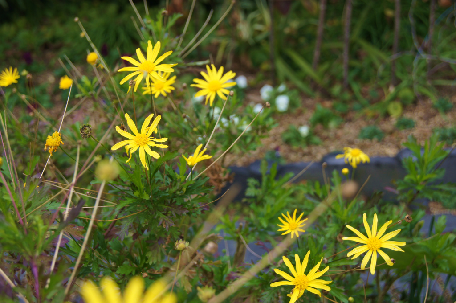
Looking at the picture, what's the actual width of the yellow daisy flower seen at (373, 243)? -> 0.06 m
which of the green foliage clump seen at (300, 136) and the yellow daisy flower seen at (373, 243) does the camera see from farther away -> The green foliage clump
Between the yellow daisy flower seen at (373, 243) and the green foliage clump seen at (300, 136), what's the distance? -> 0.81 m
